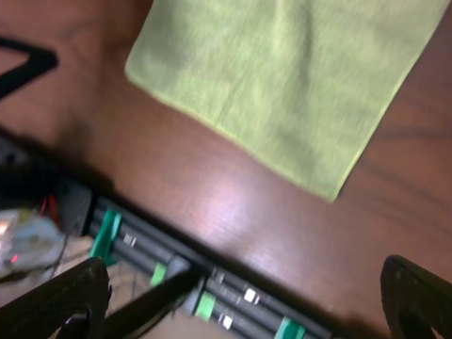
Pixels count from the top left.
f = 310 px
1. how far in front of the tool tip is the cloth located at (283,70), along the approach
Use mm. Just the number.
246
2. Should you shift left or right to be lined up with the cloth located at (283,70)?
right
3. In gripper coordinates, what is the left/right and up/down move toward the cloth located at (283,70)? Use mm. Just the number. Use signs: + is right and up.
[42, 34]
